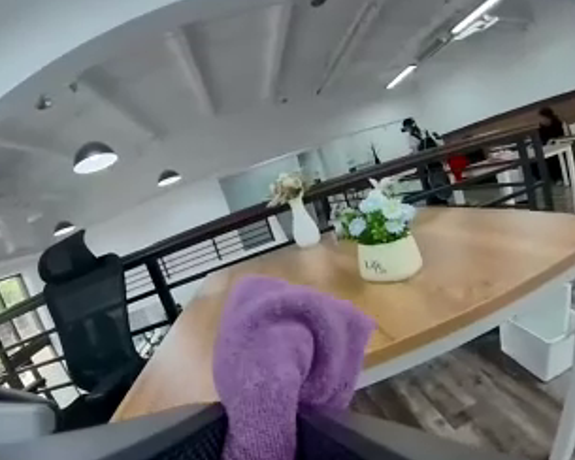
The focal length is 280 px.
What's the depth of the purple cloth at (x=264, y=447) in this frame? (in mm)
85
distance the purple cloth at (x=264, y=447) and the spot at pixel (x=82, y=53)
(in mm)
1956
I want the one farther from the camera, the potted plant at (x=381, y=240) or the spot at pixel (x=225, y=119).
spot at pixel (x=225, y=119)
